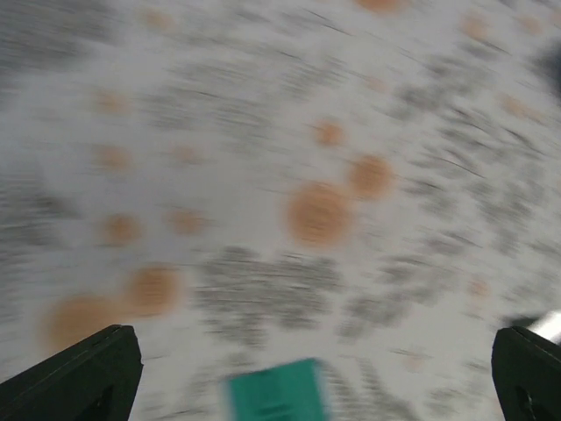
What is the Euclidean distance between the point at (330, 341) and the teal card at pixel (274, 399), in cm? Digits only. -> 4.4
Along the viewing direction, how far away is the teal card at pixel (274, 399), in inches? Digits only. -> 8.4
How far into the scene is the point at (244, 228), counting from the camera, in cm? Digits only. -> 22.8
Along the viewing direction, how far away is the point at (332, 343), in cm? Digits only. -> 22.0
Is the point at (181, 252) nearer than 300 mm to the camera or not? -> Yes
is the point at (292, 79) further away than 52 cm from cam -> No
